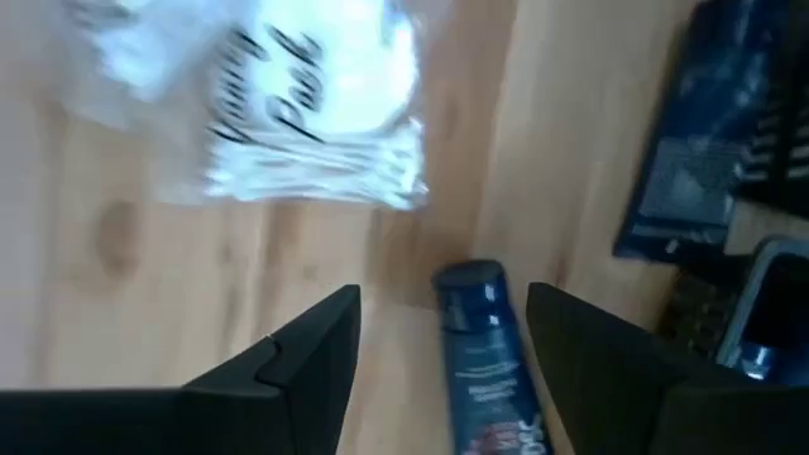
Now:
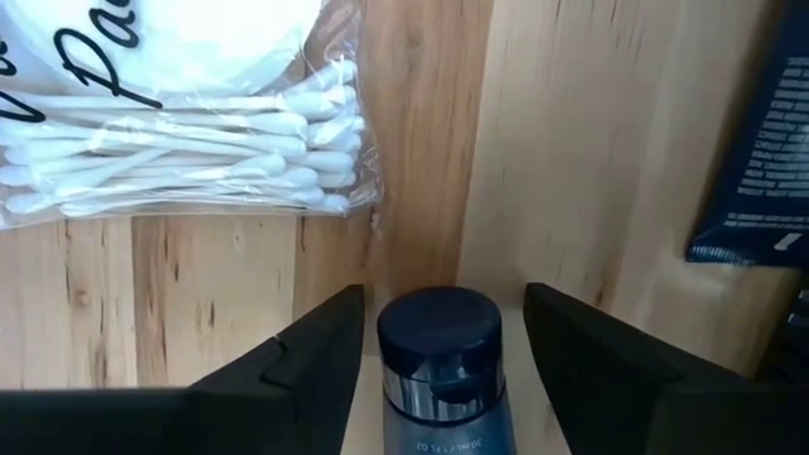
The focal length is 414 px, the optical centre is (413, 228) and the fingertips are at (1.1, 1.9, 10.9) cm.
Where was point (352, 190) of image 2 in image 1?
[411, 196]
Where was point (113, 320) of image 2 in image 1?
[246, 272]
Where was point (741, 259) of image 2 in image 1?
[645, 257]
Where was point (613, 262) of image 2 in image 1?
[567, 255]
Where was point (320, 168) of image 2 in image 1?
[396, 182]
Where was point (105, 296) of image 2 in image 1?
[244, 256]
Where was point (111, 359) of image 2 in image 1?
[241, 300]
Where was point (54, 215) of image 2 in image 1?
[230, 199]
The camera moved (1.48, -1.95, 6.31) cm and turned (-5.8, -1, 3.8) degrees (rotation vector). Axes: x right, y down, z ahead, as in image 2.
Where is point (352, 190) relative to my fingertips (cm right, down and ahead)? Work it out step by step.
Match in image 1: (411, 196)
Lens distortion: small
Without the rotation = (411, 196) rotated by (5.8, 1, -3.8) degrees = (415, 153)
Disparity in x = 415 - 352 = 63 px
Pixels from centre = 415 - 413 = 2 px
Depth = (focal length · move right - pixels from centre · move ahead) / disparity = (414 · 1.48 - 2 · 6.31) / 63 = (612.72 - 12.62) / 63 = 600.1 / 63 = 9.5 cm
Right of the camera = (x - centre x) · depth / focal length = (352 - 413) · 9.5 / 414 = -1.4 cm
Down from the camera = (y - centre y) · depth / focal length = (190 - 228) · 9.5 / 414 = -0.9 cm
From the fingertips = (right, down, depth) - fingertips = (-1.4, -0.9, 9.5) - (1.1, 1.9, 10.9) = (-2.5, -2.8, -1.4) cm
Would the fingertips close on that exact spot? no
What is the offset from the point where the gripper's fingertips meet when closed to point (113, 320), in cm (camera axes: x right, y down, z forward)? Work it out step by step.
Match in image 1: (246, 272)
Lens distortion: small
Without the rotation = (246, 272) rotated by (5.8, 1, -3.8) degrees = (257, 240)
Disparity in x = 257 - 113 = 144 px
Pixels from centre = 257 - 413 = -156 px
Depth = (focal length · move right - pixels from centre · move ahead) / disparity = (414 · 1.48 - (-156) · 6.31) / 144 = (612.72 - (-984.36)) / 144 = 1597.08 / 144 = 11.1 cm
Right of the camera ≈ -8.2 cm
Down from the camera ≈ 2.5 cm
From the fingertips = (right, down, depth) - fingertips = (-8.2, 2.5, 11.1) - (1.1, 1.9, 10.9) = (-9.3, 0.6, 0.2) cm
Would the fingertips close on that exact spot? no
